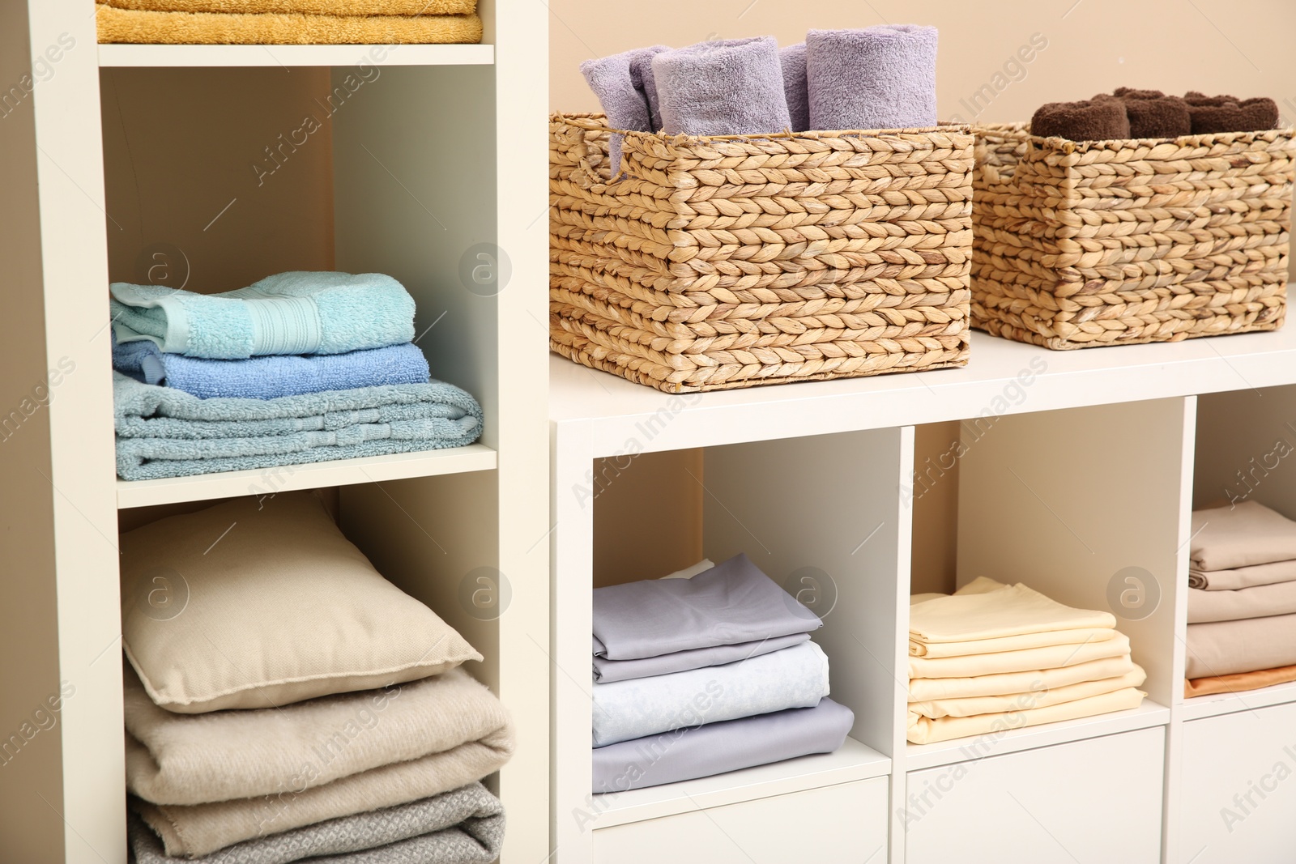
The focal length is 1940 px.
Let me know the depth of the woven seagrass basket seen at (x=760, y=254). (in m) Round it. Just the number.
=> 2.0
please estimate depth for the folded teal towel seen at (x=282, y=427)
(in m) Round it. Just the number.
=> 1.7
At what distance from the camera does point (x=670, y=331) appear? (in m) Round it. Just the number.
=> 1.9
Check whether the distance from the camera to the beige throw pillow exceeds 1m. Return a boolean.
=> True
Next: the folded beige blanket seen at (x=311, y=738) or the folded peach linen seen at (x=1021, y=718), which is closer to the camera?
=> folded beige blanket
